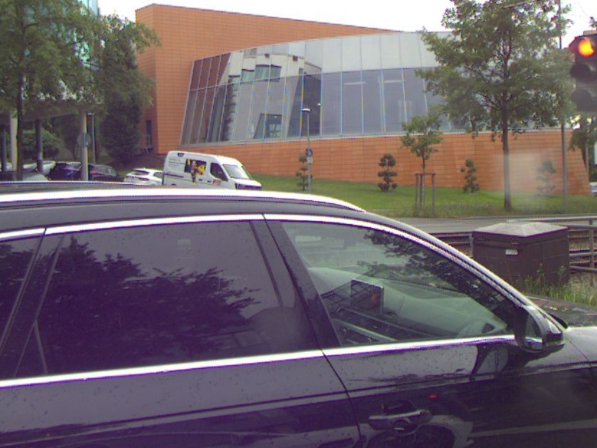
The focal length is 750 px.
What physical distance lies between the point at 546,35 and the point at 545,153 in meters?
20.8

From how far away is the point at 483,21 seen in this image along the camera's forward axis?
115 feet

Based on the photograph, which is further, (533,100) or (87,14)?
(533,100)

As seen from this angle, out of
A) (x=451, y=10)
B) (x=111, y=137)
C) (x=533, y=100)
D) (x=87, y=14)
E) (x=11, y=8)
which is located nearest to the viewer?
(x=11, y=8)

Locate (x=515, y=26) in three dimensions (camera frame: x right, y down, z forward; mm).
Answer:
(10241, -9089, 36684)

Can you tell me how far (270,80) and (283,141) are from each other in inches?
436

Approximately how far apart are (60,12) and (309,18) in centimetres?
5270

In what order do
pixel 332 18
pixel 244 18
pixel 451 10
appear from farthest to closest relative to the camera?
1. pixel 332 18
2. pixel 244 18
3. pixel 451 10

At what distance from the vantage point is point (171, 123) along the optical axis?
62880mm

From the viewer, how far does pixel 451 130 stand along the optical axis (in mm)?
54184

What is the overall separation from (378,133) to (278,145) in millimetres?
7314

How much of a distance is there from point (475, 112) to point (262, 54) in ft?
80.4

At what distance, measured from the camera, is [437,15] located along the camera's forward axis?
39.8 meters

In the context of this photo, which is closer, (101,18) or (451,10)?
(101,18)

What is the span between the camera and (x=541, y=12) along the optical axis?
38868 mm

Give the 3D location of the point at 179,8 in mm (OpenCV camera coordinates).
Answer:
(-10217, -17668, 62796)

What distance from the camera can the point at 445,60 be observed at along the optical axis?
40.4 metres

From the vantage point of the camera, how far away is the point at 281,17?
70.6 metres

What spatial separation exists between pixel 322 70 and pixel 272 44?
172 inches

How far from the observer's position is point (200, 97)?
61.3 m

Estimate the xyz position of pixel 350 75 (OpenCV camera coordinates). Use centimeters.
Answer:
(423, -1186, 6282)

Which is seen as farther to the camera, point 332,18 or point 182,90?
point 332,18

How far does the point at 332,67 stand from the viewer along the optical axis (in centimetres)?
5595
